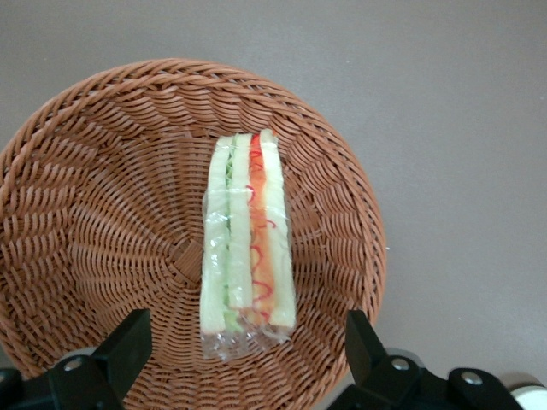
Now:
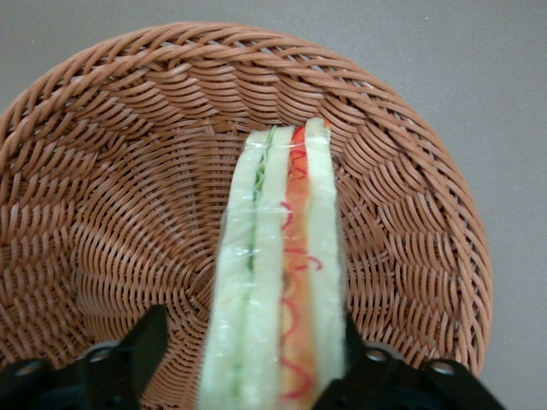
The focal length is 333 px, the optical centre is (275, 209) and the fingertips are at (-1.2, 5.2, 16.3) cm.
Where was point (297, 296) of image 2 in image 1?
[261, 243]
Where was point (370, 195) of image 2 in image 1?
[307, 186]
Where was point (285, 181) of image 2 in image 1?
[248, 172]
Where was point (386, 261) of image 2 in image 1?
[319, 237]
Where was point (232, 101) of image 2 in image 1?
[206, 113]
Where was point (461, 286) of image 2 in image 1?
[365, 249]
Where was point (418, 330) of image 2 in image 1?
[340, 286]
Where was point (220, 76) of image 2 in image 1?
[199, 96]
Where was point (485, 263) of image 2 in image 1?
[380, 232]
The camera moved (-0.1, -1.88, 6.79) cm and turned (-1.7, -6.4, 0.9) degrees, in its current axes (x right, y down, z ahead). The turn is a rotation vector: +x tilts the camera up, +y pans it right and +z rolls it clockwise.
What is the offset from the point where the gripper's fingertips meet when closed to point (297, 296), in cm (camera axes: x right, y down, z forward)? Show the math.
Same point in image 1: (261, 243)
Lens distortion: small
Without the rotation = (261, 243) rotated by (1.7, 6.4, -0.9) degrees = (299, 233)
Parallax in y = 233 − 296 = -63 px
Pixels from centre = 233 − 209 = 24 px
Depth = (focal length × move down − pixels from centre × move ahead) ÷ parallax = (333 × (-1.88) − 24 × 6.79) ÷ (-63) = (-626.04 − 162.96) ÷ (-63) = -789 ÷ (-63) = 12.5 cm
Right of the camera = (x − centre x) × depth ÷ focal length = (297 − 275) × 12.5 ÷ 333 = 0.8 cm
Down from the camera = (y − centre y) × depth ÷ focal length = (296 − 209) × 12.5 ÷ 333 = 3.3 cm
Offset = (right, down, depth) − fingertips = (0.8, 3.3, 12.5) − (-1.2, 5.2, 16.3) = (2.0, -1.9, -3.8) cm
Between the fingers? no
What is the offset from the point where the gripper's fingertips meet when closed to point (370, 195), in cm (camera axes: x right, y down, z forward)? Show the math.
Same point in image 1: (307, 186)
Lens distortion: small
Without the rotation = (307, 186) rotated by (1.7, 6.4, -0.9) degrees = (345, 175)
Parallax in x = 345 − 370 = -25 px
Pixels from centre = 345 − 275 = 70 px
Depth = (focal length × move right − pixels from centre × move ahead) ÷ parallax = (333 × (-0.1) − 70 × 6.79) ÷ (-25) = (-33.3 − 475.3) ÷ (-25) = -508.6 ÷ (-25) = 20.3 cm
Right of the camera = (x − centre x) × depth ÷ focal length = (370 − 275) × 20.3 ÷ 333 = 5.8 cm
Down from the camera = (y − centre y) × depth ÷ focal length = (195 − 209) × 20.3 ÷ 333 = -0.9 cm
Offset = (right, down, depth) − fingertips = (5.8, -0.9, 20.3) − (-1.2, 5.2, 16.3) = (7.0, -6.1, 4.0) cm
Between the fingers? no
